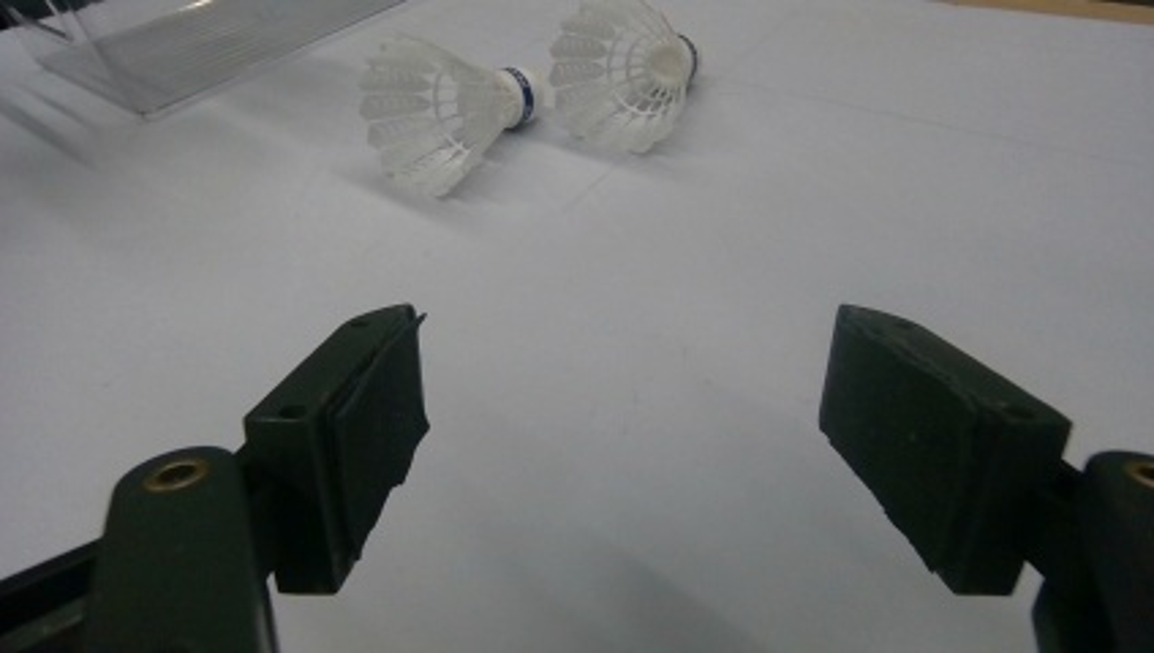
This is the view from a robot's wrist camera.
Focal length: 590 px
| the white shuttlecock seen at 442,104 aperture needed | 56 mm |
